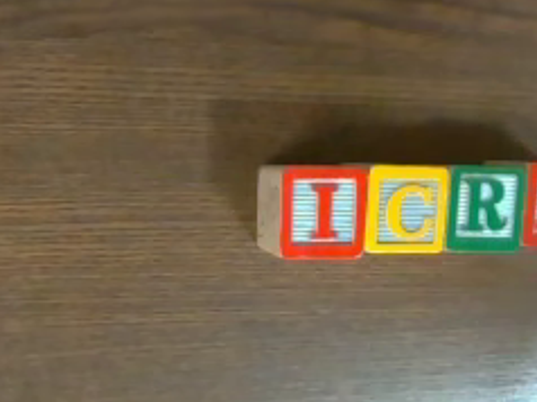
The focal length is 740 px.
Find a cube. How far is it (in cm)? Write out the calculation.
Pixel: (307, 197)
Opposite edges: (312, 168), (312, 258)
Apparent size = 258 - 168 = 90 px
True size ≈ 3.0 cm
Distance = focal length × true size / apparent size = 740 × 3.0 / 90 = 24.7 cm
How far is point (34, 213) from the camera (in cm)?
25.4
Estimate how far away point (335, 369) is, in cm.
29.1
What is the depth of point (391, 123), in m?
0.277
